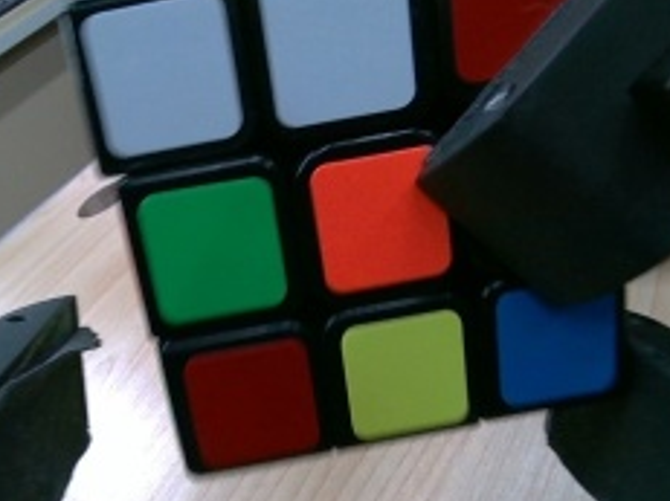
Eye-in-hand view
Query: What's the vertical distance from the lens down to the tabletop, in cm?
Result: It's 14.7 centimetres up.
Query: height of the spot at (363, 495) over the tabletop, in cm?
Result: It's 0.0 centimetres up.
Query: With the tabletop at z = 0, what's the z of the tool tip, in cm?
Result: I'd estimate 7.5 centimetres.
